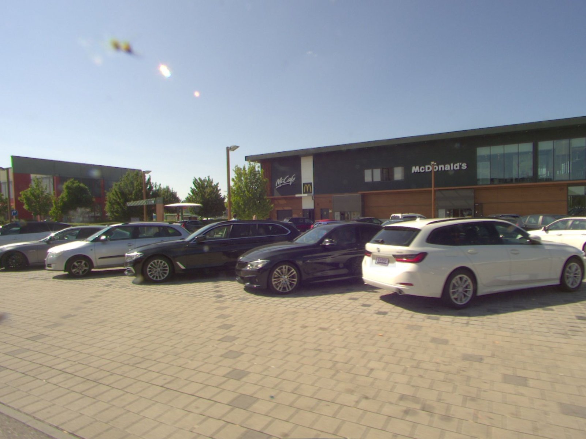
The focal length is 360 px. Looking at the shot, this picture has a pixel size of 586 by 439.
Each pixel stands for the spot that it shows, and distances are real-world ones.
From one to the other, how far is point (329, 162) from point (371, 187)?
6.16m

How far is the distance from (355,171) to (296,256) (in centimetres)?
3561

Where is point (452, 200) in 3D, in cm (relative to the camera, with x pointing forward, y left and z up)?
(3534, -1610, 182)

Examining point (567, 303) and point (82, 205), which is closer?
point (567, 303)

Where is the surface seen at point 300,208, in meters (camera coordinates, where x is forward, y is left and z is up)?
(45.66, -1.04, 1.35)

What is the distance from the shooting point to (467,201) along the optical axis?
114 ft

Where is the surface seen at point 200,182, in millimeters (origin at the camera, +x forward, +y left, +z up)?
(45542, 11440, 4397)

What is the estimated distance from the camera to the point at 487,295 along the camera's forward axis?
19.1ft

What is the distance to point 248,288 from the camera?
811 centimetres

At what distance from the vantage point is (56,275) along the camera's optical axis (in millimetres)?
11138

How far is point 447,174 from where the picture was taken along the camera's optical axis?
120 ft

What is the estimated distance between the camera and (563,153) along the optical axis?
3165cm

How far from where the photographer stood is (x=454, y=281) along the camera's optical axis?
18.2 feet

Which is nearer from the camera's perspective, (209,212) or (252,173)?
(252,173)

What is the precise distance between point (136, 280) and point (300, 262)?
492 centimetres

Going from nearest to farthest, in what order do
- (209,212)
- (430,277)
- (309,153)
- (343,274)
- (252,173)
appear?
(430,277) < (343,274) < (252,173) < (309,153) < (209,212)

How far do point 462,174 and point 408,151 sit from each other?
6.15 m

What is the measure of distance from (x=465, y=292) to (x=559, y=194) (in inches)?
1337

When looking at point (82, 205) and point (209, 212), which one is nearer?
point (209, 212)

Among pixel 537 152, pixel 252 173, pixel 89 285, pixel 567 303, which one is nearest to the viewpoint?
pixel 567 303

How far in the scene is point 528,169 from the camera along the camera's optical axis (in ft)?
116

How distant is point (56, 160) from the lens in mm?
67340

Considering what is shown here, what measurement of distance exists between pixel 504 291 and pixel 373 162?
3591 cm
